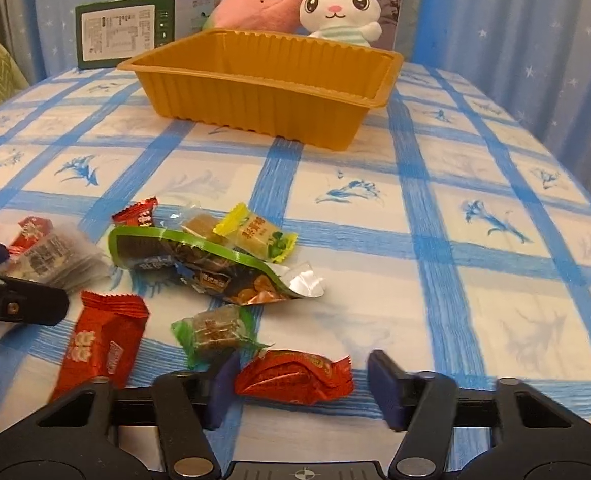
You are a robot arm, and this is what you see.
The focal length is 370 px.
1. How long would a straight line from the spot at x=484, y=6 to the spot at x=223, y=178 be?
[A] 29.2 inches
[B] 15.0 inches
[A] 29.2 inches
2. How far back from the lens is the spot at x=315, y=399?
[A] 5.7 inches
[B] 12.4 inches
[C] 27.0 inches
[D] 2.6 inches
[A] 5.7 inches
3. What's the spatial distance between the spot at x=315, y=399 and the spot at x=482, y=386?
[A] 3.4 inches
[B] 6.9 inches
[A] 3.4 inches
